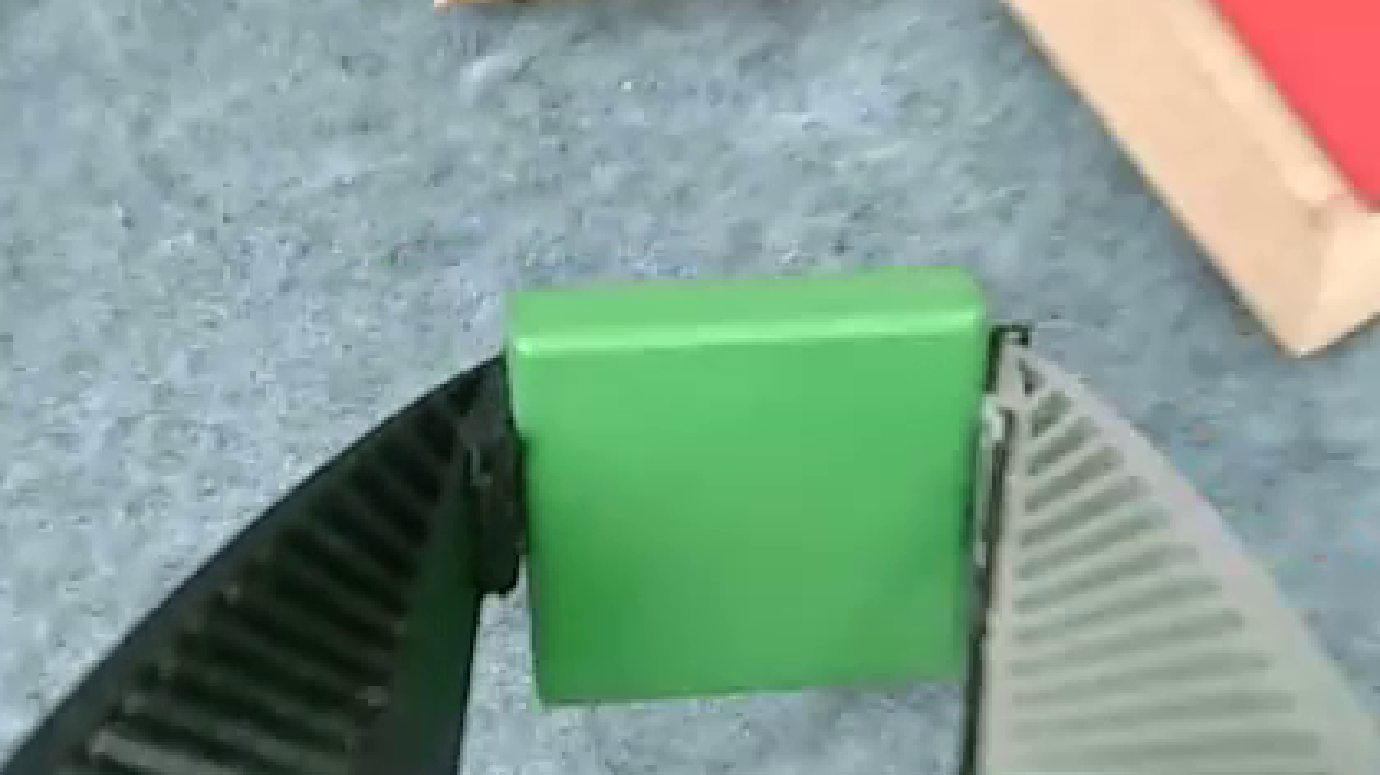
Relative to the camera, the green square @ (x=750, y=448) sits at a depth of 11.9cm.
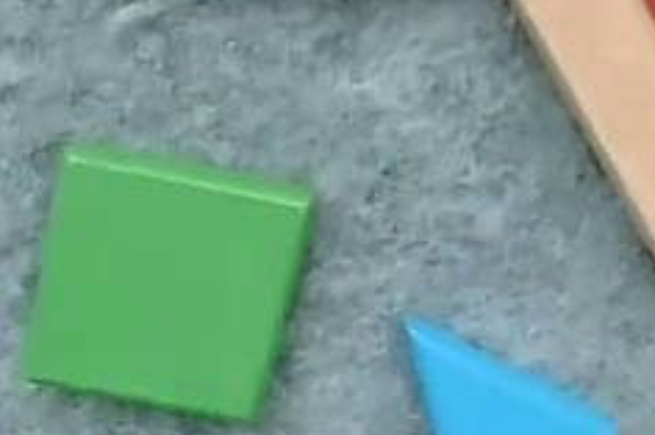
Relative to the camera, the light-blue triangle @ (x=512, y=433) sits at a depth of 18.1cm.
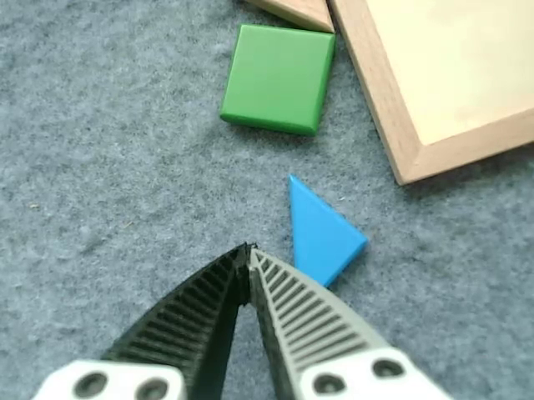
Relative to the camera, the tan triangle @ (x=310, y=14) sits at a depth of 13.2cm.
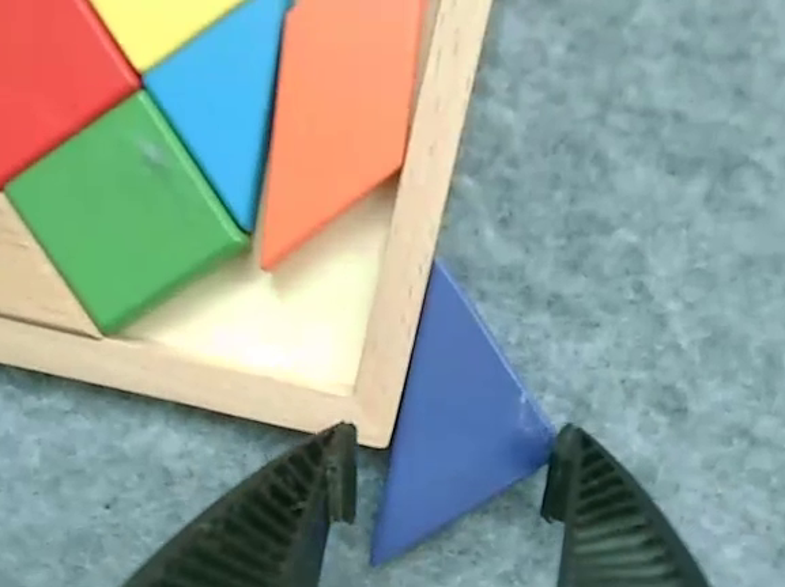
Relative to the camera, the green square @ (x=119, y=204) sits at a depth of 12.1cm.
